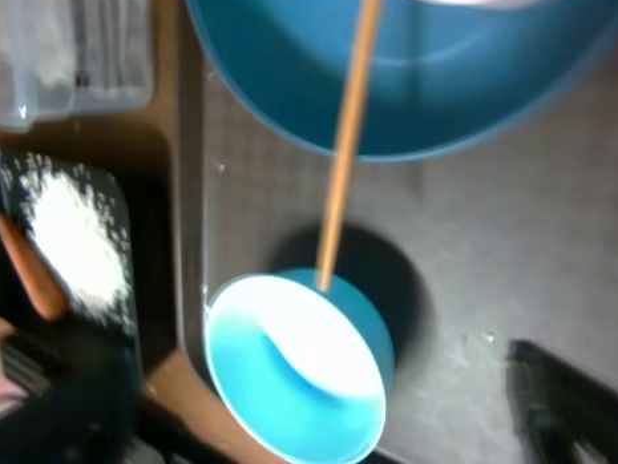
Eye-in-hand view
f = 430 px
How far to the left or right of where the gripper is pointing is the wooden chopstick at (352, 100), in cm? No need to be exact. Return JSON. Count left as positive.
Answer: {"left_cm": -2}
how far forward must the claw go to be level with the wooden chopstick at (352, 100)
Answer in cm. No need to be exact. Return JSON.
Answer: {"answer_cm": 15}
